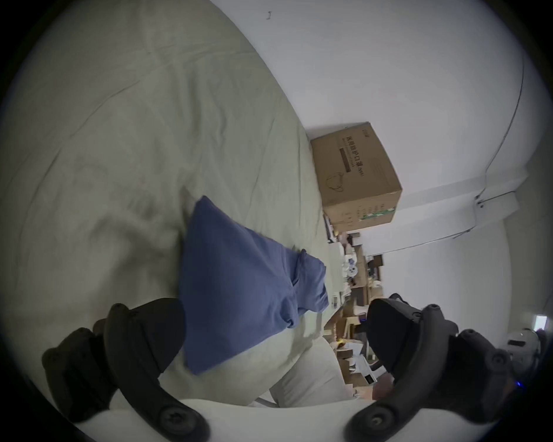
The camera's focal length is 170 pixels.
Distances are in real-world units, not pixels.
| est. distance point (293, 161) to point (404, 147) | 134.0cm |
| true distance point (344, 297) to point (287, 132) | 112.3cm |
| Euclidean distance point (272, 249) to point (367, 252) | 301.4cm |
